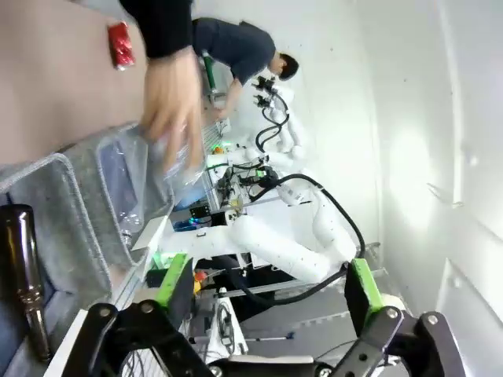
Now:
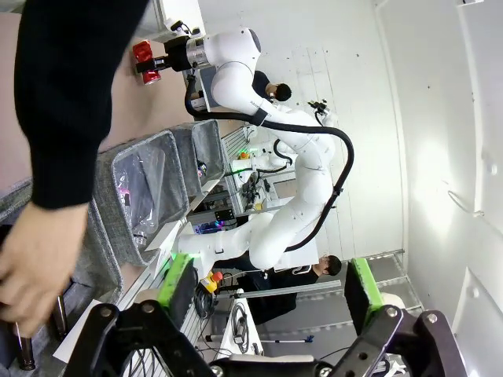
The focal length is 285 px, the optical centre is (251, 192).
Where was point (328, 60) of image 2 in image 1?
[302, 55]
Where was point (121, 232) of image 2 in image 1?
[107, 229]
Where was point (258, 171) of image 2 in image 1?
[232, 166]
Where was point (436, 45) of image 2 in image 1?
[414, 39]
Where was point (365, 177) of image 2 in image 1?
[340, 171]
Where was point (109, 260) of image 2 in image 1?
[97, 262]
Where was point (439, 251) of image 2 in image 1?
[417, 243]
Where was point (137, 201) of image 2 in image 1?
[118, 195]
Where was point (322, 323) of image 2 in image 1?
[301, 318]
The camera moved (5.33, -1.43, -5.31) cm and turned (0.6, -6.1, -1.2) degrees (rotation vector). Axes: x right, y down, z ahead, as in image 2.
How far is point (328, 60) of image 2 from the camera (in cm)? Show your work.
In image 1: (302, 55)
Lens distortion: too large to triangulate
Depth by eye ~ 329.9 cm
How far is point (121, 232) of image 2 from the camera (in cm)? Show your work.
In image 1: (107, 229)
Lens distortion: too large to triangulate
Depth by eye ~ 46.8 cm
